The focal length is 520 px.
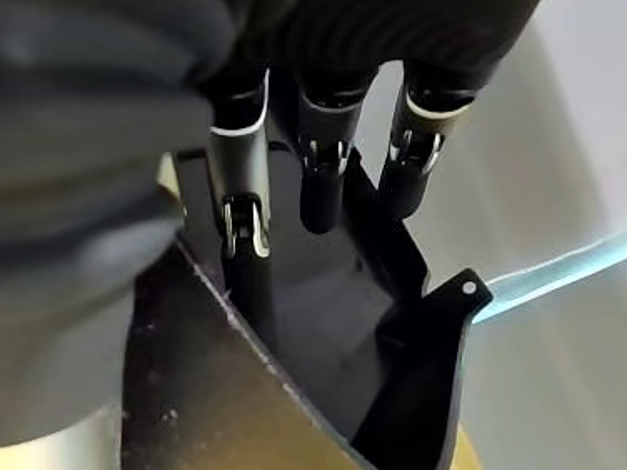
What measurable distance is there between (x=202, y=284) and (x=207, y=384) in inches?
0.90

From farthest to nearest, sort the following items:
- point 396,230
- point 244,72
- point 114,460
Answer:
point 396,230, point 244,72, point 114,460

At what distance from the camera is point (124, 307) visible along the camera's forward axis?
68 mm

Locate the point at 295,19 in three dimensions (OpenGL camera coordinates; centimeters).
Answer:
(-0.3, 3.1, -8.4)

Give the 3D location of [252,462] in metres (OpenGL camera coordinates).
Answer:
(-0.013, -0.050, -0.110)

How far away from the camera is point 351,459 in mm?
103

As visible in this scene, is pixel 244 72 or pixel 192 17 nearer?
pixel 192 17

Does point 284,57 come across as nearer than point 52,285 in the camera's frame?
No

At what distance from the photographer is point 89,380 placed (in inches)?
2.60

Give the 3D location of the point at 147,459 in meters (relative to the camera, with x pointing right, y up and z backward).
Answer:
(-0.041, -0.055, -0.120)

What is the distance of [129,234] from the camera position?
2.47 inches

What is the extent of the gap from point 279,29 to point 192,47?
0.026 meters

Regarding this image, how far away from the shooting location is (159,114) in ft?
0.201

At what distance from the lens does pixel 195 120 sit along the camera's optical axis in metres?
0.067

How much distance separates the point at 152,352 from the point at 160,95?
6.0 cm

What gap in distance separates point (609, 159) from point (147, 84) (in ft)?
2.677

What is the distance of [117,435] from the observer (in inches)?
3.05

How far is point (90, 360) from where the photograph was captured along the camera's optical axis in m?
0.065

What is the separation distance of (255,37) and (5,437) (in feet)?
0.219

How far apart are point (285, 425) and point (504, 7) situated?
8.2 cm

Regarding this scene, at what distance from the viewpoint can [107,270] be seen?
6.1 centimetres

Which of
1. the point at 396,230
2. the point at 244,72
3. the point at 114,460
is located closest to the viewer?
the point at 114,460

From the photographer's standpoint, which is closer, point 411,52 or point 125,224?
point 125,224
